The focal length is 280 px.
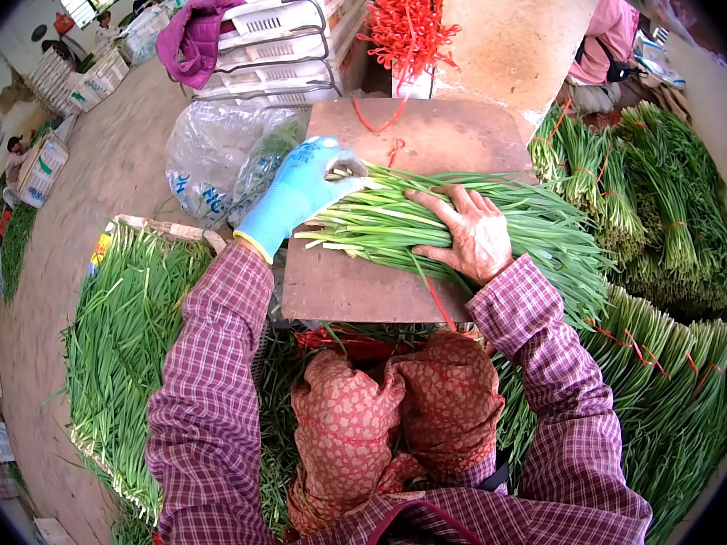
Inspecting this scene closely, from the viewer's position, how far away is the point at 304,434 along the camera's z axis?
1.056ft

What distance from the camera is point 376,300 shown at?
37.8 centimetres

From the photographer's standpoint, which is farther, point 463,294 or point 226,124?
point 226,124

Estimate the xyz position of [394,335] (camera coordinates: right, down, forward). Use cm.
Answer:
(8.0, 16.1, 69.4)

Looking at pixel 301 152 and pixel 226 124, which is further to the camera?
pixel 226 124

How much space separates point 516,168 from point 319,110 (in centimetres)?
39.2

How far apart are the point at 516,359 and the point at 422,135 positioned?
15.67 inches

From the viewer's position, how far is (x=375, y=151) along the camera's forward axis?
1.457ft

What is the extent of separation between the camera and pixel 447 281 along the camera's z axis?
373 millimetres

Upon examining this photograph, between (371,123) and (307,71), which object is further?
(307,71)

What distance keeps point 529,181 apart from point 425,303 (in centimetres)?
29.5

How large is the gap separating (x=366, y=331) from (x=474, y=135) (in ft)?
1.658

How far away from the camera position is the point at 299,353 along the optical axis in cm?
68.2

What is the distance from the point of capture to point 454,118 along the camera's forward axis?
46.0 cm

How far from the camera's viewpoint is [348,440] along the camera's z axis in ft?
0.961

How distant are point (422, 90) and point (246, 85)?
0.447m

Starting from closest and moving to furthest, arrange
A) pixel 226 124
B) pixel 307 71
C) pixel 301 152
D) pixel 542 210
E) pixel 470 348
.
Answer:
1. pixel 301 152
2. pixel 542 210
3. pixel 470 348
4. pixel 307 71
5. pixel 226 124

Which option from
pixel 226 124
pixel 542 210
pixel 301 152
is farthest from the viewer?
pixel 226 124

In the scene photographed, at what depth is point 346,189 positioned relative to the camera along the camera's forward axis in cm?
30.5

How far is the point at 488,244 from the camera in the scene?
0.304m

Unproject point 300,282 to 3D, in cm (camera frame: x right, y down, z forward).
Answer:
(-9.0, 1.4, 39.3)

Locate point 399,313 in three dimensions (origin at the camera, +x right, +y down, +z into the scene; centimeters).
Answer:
(4.8, 5.5, 37.1)

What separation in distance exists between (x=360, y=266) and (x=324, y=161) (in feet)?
0.546
